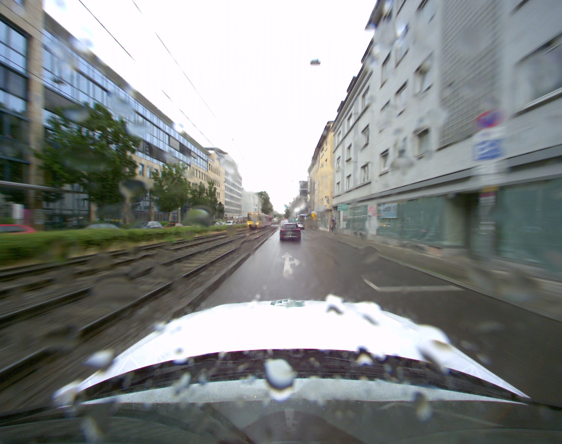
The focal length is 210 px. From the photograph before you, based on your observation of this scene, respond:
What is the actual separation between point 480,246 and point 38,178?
29195 mm

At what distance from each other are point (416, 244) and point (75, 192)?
25370 millimetres

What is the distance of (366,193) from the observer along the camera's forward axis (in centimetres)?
1664

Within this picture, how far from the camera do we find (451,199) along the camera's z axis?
8.36 m

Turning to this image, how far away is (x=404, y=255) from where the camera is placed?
892 centimetres

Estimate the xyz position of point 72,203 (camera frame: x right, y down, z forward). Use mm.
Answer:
(-20264, -1588, 20085)

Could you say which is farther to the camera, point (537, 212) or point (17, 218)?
point (17, 218)

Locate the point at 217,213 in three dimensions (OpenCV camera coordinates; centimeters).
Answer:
(-1712, -171, 5357)

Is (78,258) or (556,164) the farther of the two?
(78,258)

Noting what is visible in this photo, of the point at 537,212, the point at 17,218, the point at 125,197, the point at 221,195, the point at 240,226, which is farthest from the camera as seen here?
the point at 221,195

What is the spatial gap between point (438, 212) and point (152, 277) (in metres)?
10.7

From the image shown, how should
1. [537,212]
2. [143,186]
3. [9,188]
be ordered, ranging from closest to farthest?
1. [537,212]
2. [9,188]
3. [143,186]

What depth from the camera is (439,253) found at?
8.52 meters

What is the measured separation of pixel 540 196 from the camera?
5.16 m

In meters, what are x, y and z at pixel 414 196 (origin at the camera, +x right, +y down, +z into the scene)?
(6.23, -1.13, 10.09)

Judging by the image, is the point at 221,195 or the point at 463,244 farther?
the point at 221,195

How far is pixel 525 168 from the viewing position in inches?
215

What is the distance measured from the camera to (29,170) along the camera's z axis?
1677 centimetres

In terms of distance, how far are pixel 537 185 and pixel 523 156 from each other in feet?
5.01

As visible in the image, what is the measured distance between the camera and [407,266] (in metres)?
7.00

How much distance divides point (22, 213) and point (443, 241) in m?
23.5

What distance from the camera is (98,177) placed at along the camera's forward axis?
17.1 metres

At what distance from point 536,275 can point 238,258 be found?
28.7ft
